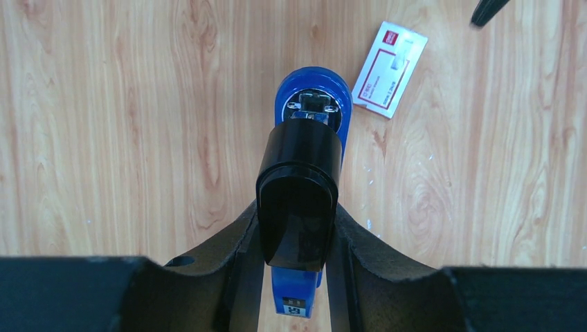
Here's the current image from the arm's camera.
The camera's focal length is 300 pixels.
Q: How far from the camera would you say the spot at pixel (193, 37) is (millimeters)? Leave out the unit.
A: 277
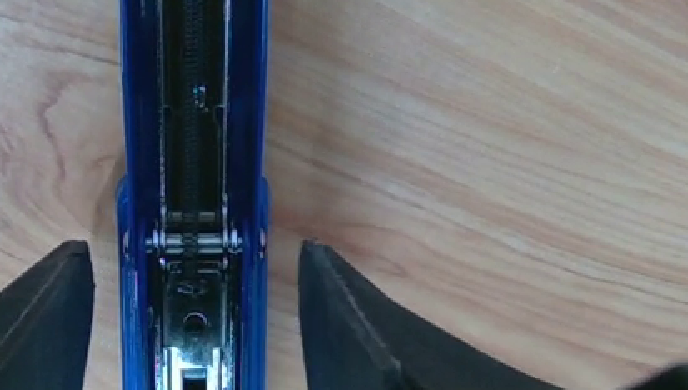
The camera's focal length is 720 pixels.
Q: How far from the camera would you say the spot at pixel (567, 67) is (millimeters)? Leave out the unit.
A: 157
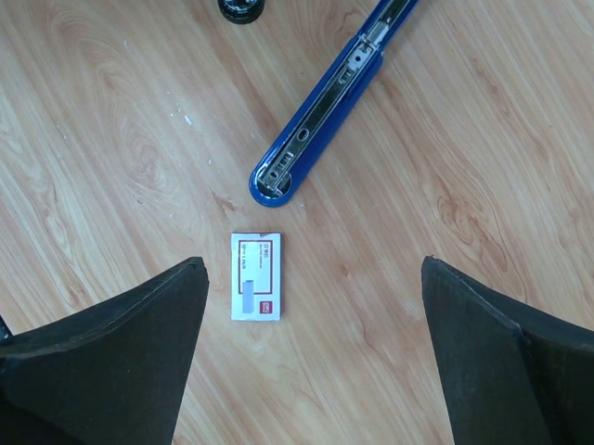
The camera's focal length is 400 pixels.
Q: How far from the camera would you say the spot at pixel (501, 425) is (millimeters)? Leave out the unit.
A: 83
